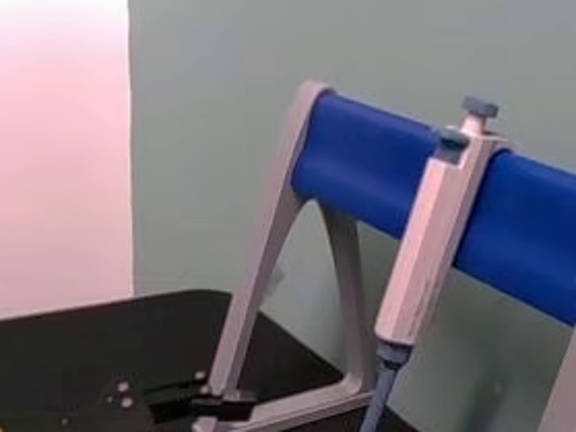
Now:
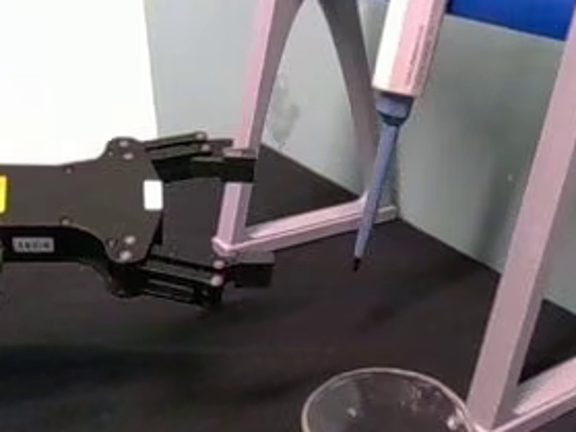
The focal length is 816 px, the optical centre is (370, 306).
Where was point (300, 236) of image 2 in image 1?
[289, 422]
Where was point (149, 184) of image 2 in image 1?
out of view
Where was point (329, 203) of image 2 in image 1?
[315, 384]
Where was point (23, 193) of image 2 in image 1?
out of view
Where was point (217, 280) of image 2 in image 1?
out of view
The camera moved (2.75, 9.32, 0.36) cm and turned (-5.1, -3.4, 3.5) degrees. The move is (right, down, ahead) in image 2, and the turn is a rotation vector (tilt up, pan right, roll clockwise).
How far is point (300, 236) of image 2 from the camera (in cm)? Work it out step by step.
Same point in image 1: (289, 422)
Lens distortion: small
Without the rotation = (289, 422) rotated by (5.1, 3.4, -3.5) degrees = (343, 352)
Shift in y = 352 − 236 = 116 px
Pixels from centre = 352 − 306 = 46 px
Depth = (focal length × move down − pixels from centre × move ahead) ÷ shift = (816 × 9.32 − 46 × 0.36) ÷ 116 = (7605.12 − 16.56) ÷ 116 = 7588.56 ÷ 116 = 65.4 cm
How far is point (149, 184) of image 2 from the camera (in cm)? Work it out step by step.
Same point in image 1: out of view, so can't triangulate
Depth by eye ≈ 39.8 cm
